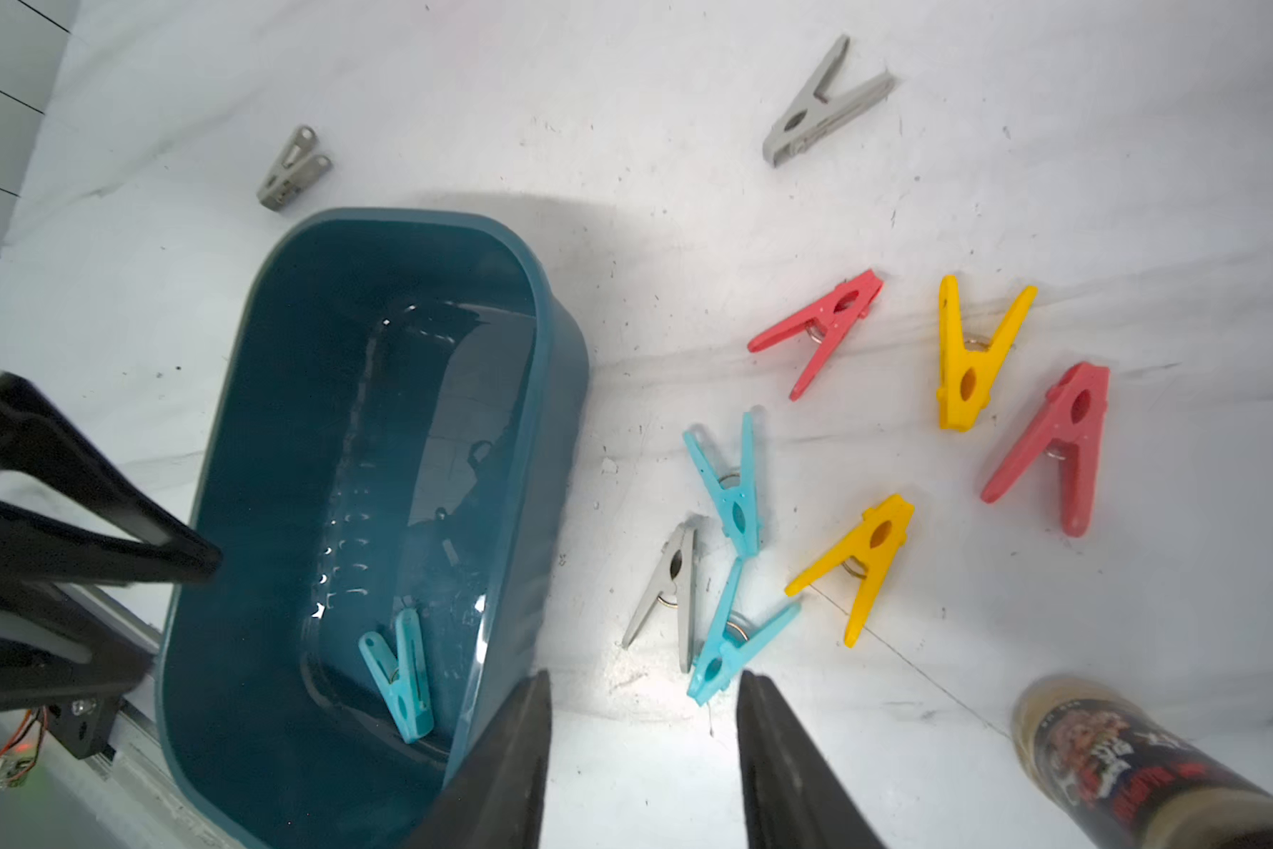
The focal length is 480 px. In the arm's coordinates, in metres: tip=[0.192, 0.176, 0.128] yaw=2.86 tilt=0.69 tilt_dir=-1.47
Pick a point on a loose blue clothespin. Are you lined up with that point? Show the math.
Loose blue clothespin: at (725, 654)
Going straight down, the gripper lands at: (729, 607)
Offset right in the image ≈ -0.001 m
Offset up in the image ≈ -0.017 m
Image right, in the arm's axes = (cos(yaw), sin(yaw)) = (cos(2.86), sin(2.86)) = (-0.961, 0.278)
Image up, in the arm's axes = (-sin(yaw), cos(yaw)) = (-0.278, -0.961)
Move = offset right × image right + offset up × image up = -0.001 × (-0.961, 0.278) + (-0.017) × (-0.278, -0.961) = (0.006, 0.016) m
Target = tip + move = (0.192, 0.176) + (0.006, 0.016) = (0.198, 0.192) m
Length of the move = √(0.006² + 0.016²) = 0.017 m
Lined up (within 0.02 m)? 0.017 < 0.02, so yes
